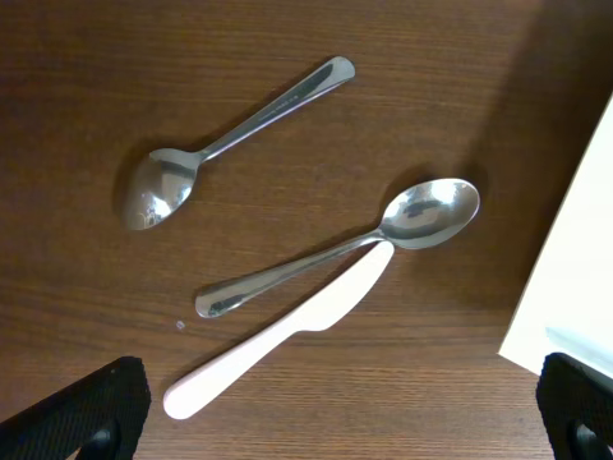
Straight-line range from the fingertips to the spoon @ x=434, y=208: 199 mm.
Along the tool axis, the pale plastic knife @ x=196, y=390 sits beyond the tool tip by 121 mm.
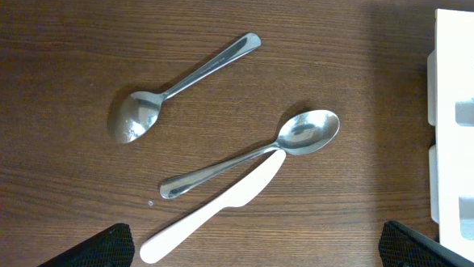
Straight-line range from the fingertips to the white knife @ x=161, y=243: 200 mm.
Along the tool axis, the metal handle @ x=247, y=43 sits beyond the tool tip by 236 mm.
